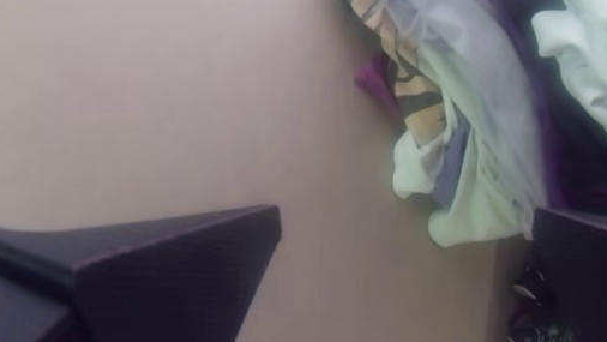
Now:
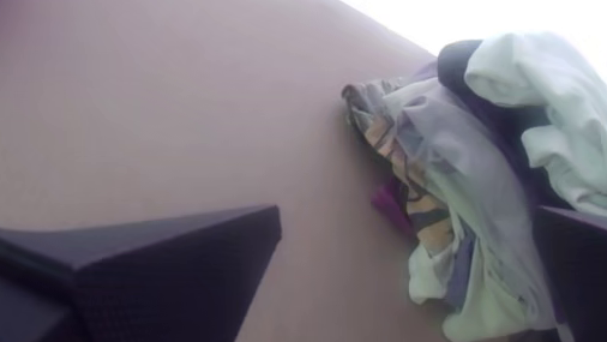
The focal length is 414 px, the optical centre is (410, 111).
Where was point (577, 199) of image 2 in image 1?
[591, 102]
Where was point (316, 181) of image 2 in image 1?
[293, 57]
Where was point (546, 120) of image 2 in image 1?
[561, 4]
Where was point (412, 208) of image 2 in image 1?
[400, 89]
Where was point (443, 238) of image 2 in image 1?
[433, 125]
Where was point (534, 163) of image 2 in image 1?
[544, 52]
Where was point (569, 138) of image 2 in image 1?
[587, 29]
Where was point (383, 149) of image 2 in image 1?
[371, 21]
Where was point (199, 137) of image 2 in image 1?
[163, 13]
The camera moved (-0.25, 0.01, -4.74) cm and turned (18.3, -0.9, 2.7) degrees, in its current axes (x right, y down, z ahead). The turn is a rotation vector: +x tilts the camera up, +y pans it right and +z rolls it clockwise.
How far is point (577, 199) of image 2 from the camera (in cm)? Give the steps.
Same point in image 1: (591, 102)
Lens distortion: too large to triangulate
Estimated depth: about 27.7 cm
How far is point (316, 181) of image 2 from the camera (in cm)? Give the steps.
Same point in image 1: (293, 57)
Lens distortion: small
With the camera's turn undone = (293, 57) rotated by (-18.3, 0.9, -2.7) degrees = (299, 196)
Shift in x = 299 - 316 = -17 px
Pixels from centre = 299 - 410 = -111 px
Depth = (focal length * move right - pixels from centre * move ahead) / shift = (414 * (-0.25) - (-111) * (-4.74)) / (-17) = (-103.5 - 526.14) / (-17) = -629.64 / (-17) = 37.0 cm
